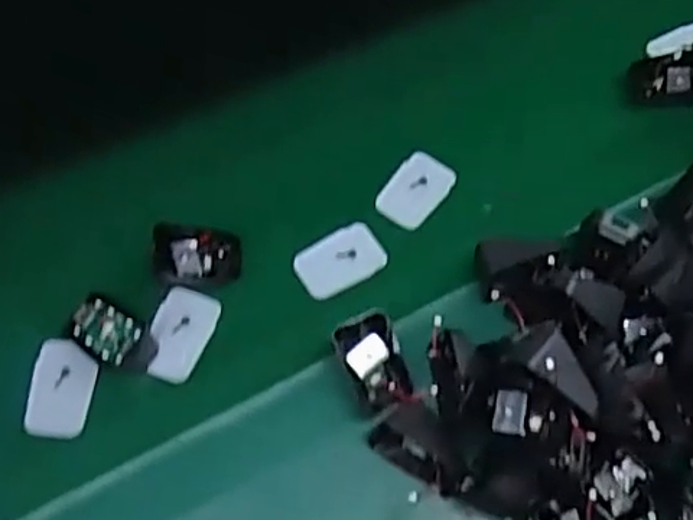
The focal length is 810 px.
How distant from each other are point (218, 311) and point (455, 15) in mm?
538

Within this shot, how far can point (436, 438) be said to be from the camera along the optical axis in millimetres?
573

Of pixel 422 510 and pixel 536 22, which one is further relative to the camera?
pixel 536 22

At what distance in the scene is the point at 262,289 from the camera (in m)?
0.644

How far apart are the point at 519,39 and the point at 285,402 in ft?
1.946

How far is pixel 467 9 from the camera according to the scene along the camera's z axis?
987mm

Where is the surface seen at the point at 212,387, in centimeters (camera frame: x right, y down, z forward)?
(-10.2, 9.7, 61.7)

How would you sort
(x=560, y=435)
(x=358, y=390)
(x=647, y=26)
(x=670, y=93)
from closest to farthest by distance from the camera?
(x=560, y=435) < (x=358, y=390) < (x=670, y=93) < (x=647, y=26)

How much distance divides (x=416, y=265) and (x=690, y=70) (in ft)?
1.053

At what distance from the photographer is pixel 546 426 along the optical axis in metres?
0.535

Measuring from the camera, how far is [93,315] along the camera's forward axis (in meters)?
0.607

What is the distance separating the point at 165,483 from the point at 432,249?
278mm

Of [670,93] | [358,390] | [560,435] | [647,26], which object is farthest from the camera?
[647,26]

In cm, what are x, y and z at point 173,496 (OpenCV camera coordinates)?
(-12.1, 16.5, 56.7)

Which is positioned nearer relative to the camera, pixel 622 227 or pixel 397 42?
pixel 622 227

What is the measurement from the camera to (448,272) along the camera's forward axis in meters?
0.675

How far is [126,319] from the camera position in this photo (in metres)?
0.596

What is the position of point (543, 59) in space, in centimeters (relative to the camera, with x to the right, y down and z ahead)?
(23.8, -24.2, 98.2)

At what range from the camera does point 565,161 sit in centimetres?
99.0

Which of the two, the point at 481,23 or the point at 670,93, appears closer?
the point at 670,93

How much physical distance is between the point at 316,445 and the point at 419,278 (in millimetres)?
166

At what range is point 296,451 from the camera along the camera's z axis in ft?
1.911

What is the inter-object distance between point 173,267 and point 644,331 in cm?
36.5
